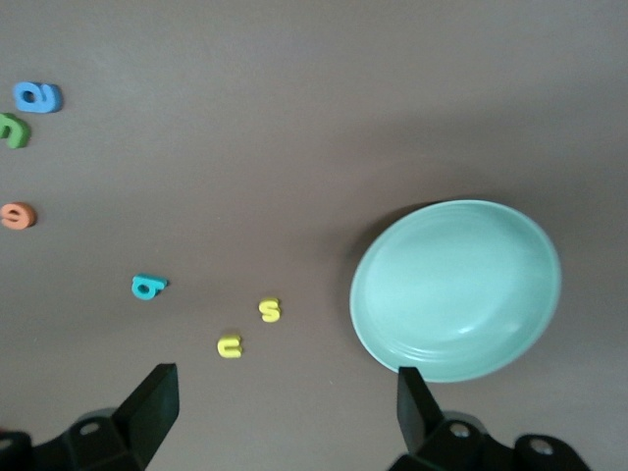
**In the direction the gripper is pointing, how far off is the blue plate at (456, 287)? (Unit: mm) Tell me briefly.**
Roughly 217 millimeters.

**Exercise: find the lateral displacement from the fingertips to the blue plate. (Unit: mm) Tell me briefly.**
Estimate: 155 millimeters to the right.

